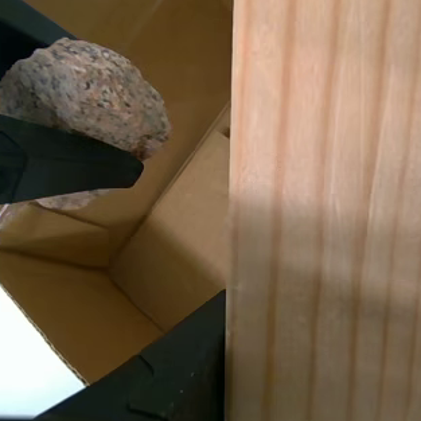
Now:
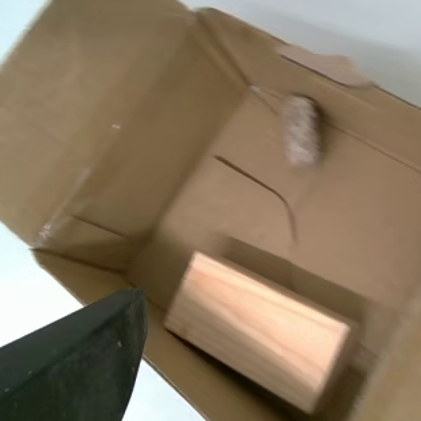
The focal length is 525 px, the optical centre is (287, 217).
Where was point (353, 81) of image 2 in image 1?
hidden
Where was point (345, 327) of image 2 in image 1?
hidden
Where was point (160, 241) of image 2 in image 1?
[150, 233]
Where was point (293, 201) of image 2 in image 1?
hidden
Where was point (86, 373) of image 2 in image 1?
on the gripper
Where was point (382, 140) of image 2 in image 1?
out of view
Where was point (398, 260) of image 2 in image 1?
out of view
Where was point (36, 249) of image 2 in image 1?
out of view
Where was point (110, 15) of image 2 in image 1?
out of view
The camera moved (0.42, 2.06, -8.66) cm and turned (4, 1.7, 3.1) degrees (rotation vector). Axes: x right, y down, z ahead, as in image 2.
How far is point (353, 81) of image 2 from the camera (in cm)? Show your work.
In image 1: hidden, so can't triangulate
Estimated depth ≈ 29.6 cm
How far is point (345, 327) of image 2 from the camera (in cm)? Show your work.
In image 1: hidden, so can't triangulate
Estimated depth ≈ 32.6 cm
